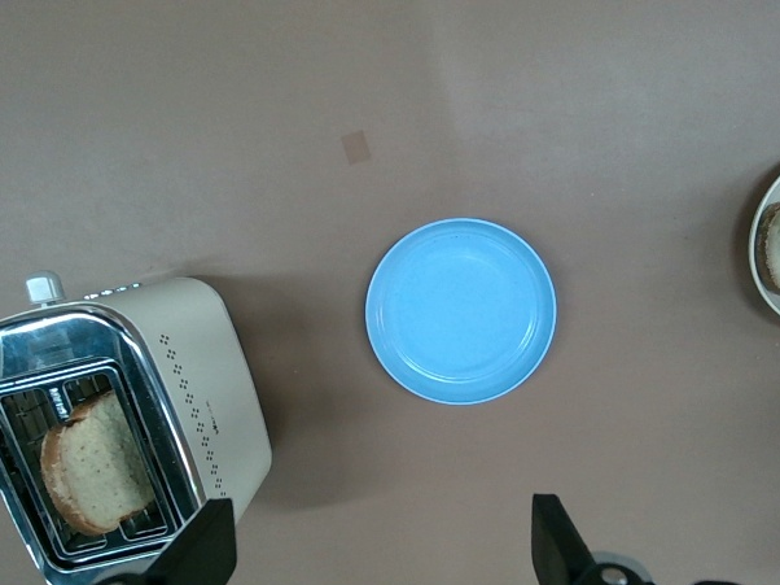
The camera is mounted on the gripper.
Q1. How much left-right adjustment before the fingers are lined up with the bread slice? [cm]
A1. left 23.2

